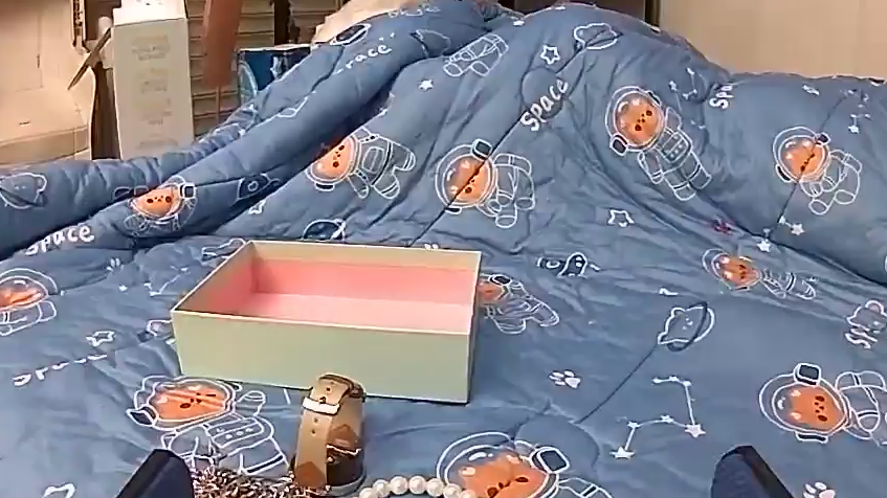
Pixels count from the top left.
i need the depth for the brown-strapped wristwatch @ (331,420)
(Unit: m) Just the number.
0.306

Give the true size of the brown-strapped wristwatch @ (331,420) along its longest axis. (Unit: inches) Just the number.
2.4

